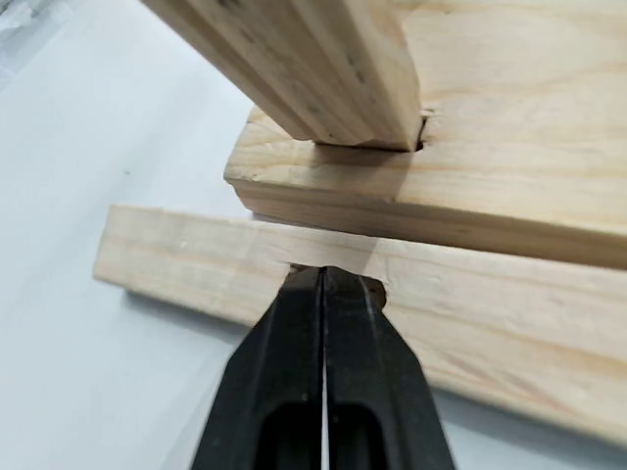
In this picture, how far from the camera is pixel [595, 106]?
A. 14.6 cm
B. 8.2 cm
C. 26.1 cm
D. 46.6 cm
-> B
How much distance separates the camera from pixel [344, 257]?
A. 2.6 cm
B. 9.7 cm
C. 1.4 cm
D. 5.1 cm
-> B
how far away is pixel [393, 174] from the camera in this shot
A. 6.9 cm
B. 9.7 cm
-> B
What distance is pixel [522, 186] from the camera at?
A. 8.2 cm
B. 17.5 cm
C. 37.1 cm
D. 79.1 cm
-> A
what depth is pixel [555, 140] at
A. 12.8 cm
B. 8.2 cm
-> B
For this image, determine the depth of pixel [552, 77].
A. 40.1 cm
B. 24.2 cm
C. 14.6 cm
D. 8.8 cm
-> D
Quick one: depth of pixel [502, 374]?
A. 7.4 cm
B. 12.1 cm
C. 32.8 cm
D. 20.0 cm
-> A
